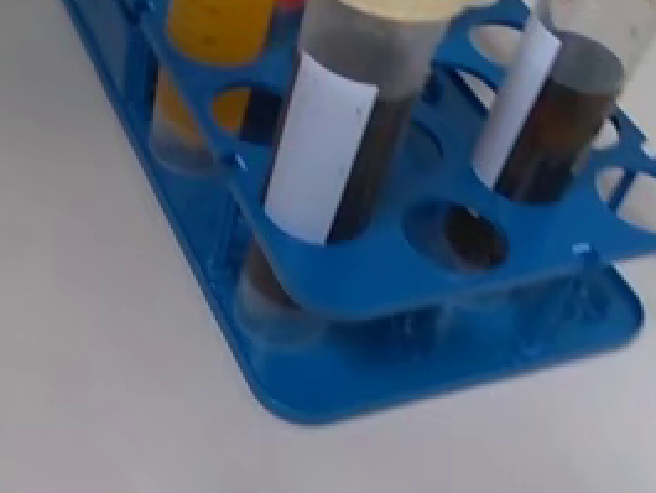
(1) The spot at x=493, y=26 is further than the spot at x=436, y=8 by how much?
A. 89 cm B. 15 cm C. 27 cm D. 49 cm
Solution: B
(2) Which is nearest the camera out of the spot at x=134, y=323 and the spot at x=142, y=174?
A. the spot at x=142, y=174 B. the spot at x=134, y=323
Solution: B
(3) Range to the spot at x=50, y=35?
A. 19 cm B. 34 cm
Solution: B
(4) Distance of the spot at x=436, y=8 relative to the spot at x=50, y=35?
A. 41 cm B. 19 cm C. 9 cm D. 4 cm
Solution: B
